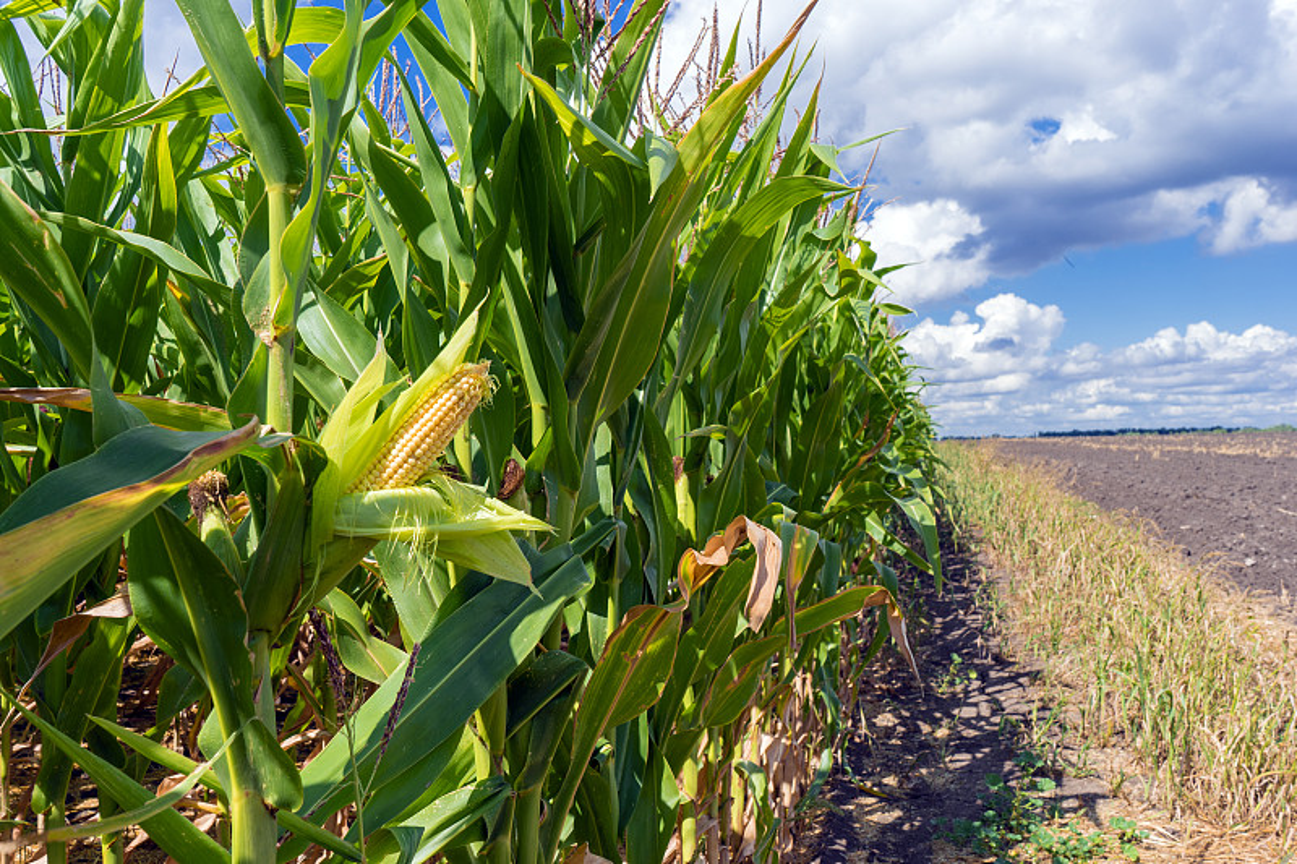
Q1. How far is the green corn leaf at (441,681) from where the picture was taken, in metres?
A1. 0.916 meters

Q2. Which lies at the greater depth: the dry brown leaf at (723,555) or point (415,436)?
A2. the dry brown leaf at (723,555)

Q3. From the camera, how far is point (294,530), in metres?
A3. 0.755 meters

Q4. What's the z-distance of point (576,368) from the camera, in metres?
A4. 1.100 meters

